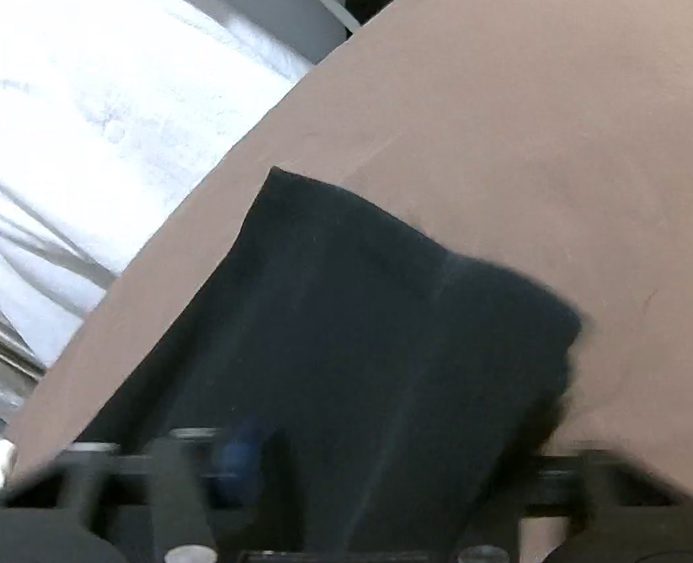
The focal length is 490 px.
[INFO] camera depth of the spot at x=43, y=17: 724 millimeters
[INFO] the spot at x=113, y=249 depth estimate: 799 millimeters
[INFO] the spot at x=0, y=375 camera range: 1168 millimeters
